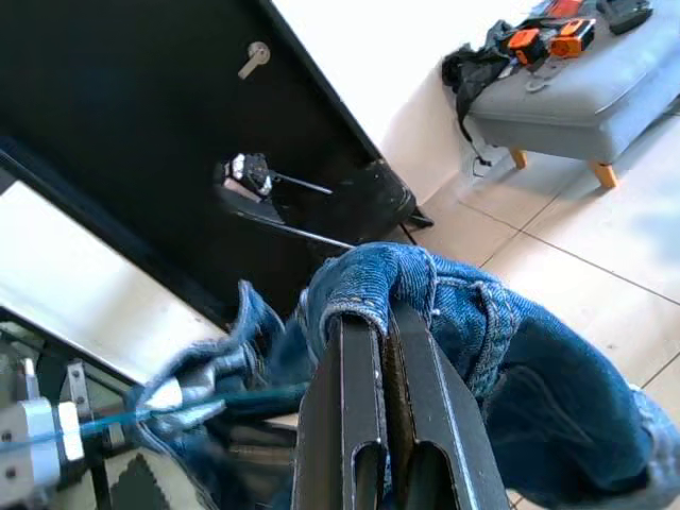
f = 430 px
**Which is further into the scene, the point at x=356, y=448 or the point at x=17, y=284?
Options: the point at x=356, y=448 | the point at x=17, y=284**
the point at x=17, y=284

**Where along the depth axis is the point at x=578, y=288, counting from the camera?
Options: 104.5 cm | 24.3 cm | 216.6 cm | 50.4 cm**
104.5 cm

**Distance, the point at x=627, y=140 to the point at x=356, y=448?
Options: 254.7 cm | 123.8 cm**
123.8 cm

